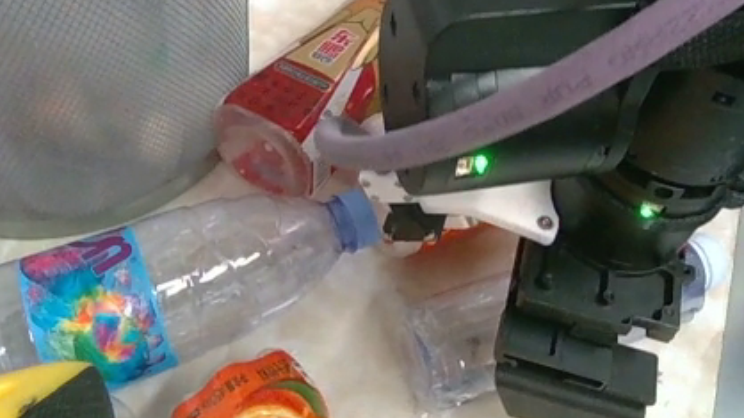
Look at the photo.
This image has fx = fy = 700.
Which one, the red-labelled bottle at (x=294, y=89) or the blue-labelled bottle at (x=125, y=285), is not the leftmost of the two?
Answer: the red-labelled bottle
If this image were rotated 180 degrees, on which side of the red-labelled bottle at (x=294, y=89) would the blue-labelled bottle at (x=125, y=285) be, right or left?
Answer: right
